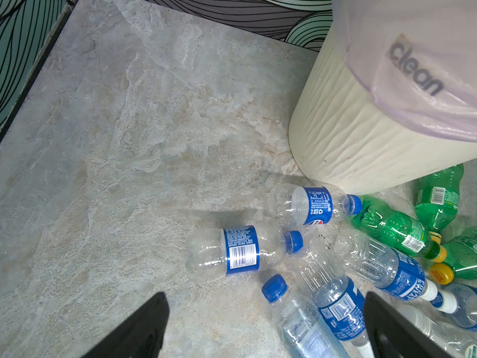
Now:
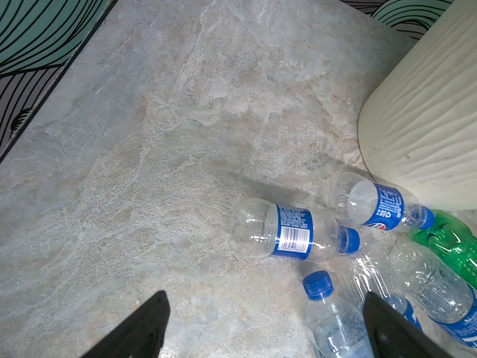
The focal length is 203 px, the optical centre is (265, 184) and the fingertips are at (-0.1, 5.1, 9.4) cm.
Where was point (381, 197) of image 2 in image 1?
[311, 199]
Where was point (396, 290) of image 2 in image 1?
[337, 273]
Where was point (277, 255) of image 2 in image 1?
[233, 273]
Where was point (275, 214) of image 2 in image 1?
[223, 238]
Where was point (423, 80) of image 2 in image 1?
[317, 101]
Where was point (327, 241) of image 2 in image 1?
[274, 247]
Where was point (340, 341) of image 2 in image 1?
[302, 330]
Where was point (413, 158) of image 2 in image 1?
[329, 161]
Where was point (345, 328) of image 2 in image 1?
[307, 318]
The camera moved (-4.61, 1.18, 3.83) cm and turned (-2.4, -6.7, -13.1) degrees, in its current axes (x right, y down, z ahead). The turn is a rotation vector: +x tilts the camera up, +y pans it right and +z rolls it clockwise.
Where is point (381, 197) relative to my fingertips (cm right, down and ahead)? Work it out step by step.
In image 1: (311, 199)
Lens distortion: small
Corrected for the turn = (311, 199) rotated by (2.4, 6.7, 13.1) degrees = (333, 204)
Shift in x = 333 - 381 = -48 px
Pixels from centre = 333 - 265 = 68 px
Depth = (focal length * move right - pixels from centre * move ahead) / shift = (203 * (-4.61) - 68 * 3.83) / (-48) = (-935.83 - 260.44) / (-48) = -1196.27 / (-48) = 24.9 cm
Right of the camera = (x - centre x) * depth / focal length = (381 - 265) * 24.9 / 203 = 14.2 cm
Down from the camera = (y - centre y) * depth / focal length = (197 - 184) * 24.9 / 203 = 1.6 cm
Offset = (right, down, depth) - fingertips = (14.2, 1.6, 24.9) - (-0.1, 5.1, 9.4) = (14.3, -3.5, 15.5) cm
Between the fingers? no
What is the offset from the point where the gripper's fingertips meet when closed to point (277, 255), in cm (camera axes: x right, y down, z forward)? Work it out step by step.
In image 1: (233, 273)
Lens distortion: small
Corrected for the turn = (233, 273) rotated by (2.4, 6.7, 13.1) degrees = (239, 255)
Shift in x = 239 - 277 = -38 px
Pixels from centre = 239 - 265 = -26 px
Depth = (focal length * move right - pixels from centre * move ahead) / shift = (203 * (-4.61) - (-26) * 3.83) / (-38) = (-935.83 - (-99.58)) / (-38) = -836.25 / (-38) = 22.0 cm
Right of the camera ≈ 1.3 cm
Down from the camera ≈ 7.2 cm
Offset = (right, down, depth) - fingertips = (1.3, 7.2, 22.0) - (-0.1, 5.1, 9.4) = (1.4, 2.1, 12.6) cm
Between the fingers? no
